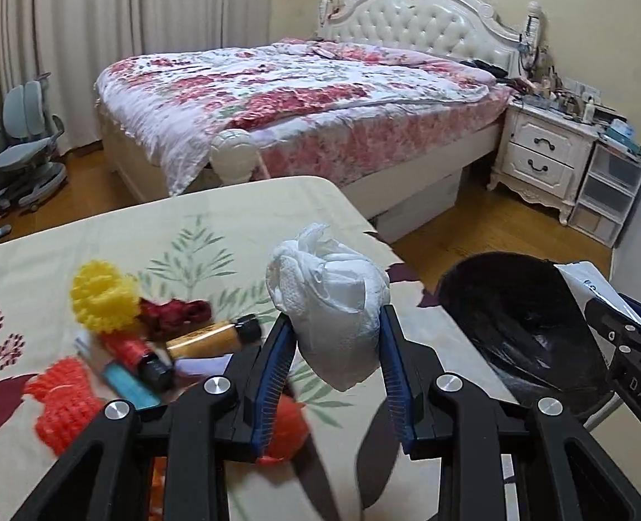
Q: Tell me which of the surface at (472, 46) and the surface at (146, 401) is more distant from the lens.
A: The surface at (472, 46)
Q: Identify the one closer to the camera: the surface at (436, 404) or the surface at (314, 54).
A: The surface at (436, 404)
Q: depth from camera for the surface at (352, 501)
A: 6 inches
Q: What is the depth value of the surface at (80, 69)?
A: 73 inches
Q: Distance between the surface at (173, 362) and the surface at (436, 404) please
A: 7 inches
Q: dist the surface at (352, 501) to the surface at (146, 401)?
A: 6 inches
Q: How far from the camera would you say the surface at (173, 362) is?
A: 8 inches
